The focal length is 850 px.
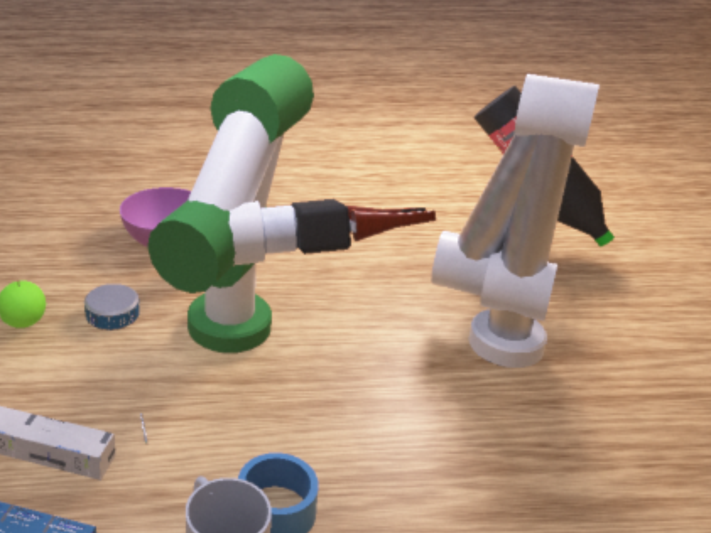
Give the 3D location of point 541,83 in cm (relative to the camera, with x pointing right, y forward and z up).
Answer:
(24.3, 114.6, 24.3)

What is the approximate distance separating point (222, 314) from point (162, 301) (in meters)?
0.155

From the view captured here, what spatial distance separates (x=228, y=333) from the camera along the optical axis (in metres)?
1.242

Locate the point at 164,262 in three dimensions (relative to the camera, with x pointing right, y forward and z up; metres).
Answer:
(-0.230, 1.004, 0.004)

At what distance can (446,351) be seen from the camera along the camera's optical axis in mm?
1315

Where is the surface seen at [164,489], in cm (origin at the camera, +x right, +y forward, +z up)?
(-23.2, 102.5, -27.2)

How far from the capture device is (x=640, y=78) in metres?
2.467

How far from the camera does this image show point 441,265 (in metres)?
1.283

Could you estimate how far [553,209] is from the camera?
3.951 feet

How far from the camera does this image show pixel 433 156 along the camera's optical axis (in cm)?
191.7

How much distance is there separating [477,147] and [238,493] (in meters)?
1.235

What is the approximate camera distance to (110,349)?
48.67 inches

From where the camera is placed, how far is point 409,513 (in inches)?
41.00

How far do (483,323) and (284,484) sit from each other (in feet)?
1.425

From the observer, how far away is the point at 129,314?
1.274m
